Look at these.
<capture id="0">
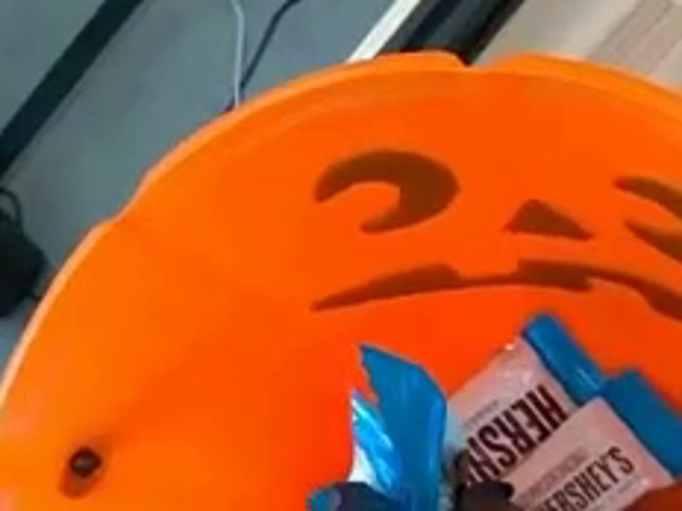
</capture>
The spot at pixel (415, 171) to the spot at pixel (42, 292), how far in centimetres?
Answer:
Approximately 138.3cm
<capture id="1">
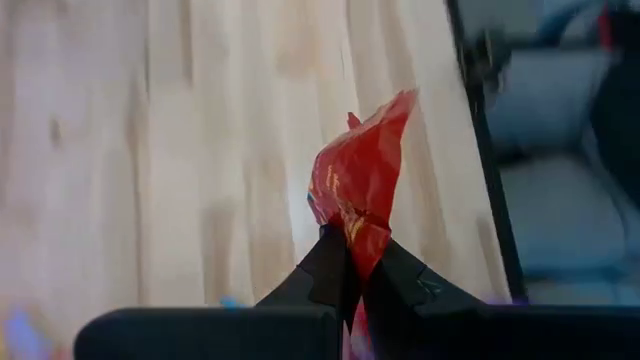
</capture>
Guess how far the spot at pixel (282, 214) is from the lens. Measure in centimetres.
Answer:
Approximately 32.7cm
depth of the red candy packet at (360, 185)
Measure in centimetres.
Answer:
Approximately 8.5cm
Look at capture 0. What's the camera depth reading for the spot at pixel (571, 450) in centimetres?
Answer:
Approximately 26.1cm
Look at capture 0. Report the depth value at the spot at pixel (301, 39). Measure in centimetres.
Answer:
Approximately 145.0cm
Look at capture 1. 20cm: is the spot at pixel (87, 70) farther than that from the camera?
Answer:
Yes
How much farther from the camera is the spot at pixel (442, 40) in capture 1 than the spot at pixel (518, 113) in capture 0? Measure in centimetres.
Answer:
22.8cm
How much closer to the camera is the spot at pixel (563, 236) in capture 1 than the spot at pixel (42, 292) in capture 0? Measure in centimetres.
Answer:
112.1cm
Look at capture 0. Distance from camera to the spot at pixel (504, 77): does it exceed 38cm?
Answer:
No
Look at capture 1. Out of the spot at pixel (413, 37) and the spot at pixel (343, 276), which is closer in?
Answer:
The spot at pixel (343, 276)
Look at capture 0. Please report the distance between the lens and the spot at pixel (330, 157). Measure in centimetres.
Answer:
Approximately 20.3cm
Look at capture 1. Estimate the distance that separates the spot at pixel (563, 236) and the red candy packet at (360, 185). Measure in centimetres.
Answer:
Approximately 40.9cm
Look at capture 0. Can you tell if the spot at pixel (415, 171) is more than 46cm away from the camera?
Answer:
No
